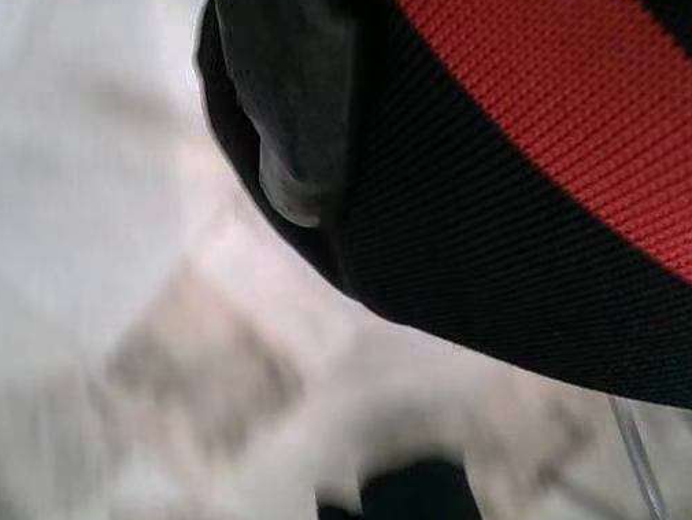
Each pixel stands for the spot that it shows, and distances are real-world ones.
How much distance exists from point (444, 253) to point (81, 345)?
898 mm

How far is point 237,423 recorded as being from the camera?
3.176ft

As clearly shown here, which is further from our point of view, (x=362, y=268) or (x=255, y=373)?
(x=255, y=373)

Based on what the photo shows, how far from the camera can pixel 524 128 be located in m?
0.061

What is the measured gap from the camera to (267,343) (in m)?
0.895

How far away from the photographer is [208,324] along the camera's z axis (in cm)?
86.4

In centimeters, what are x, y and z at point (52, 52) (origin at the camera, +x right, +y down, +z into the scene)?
(-35.7, -25.2, 65.2)

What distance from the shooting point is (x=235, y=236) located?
0.799 meters

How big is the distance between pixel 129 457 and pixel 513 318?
1.044 m

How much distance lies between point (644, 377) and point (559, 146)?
0.038 meters

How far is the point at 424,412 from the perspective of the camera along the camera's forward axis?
100.8 centimetres

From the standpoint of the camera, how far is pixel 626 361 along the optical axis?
76 millimetres

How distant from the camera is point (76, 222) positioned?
2.502 feet

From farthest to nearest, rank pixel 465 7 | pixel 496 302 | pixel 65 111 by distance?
1. pixel 65 111
2. pixel 496 302
3. pixel 465 7

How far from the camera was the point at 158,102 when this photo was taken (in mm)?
694

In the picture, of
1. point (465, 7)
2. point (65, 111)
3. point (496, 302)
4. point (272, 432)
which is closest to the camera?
point (465, 7)

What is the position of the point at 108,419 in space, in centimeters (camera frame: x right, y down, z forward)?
(-40.6, 27.2, 92.7)

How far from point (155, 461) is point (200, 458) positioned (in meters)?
0.081

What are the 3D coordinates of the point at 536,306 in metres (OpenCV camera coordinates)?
(0.027, 0.007, 0.078)

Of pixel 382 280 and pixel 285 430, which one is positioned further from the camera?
pixel 285 430

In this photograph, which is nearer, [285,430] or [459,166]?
[459,166]

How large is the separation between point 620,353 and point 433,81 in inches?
1.79

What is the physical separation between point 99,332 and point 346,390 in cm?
41.9
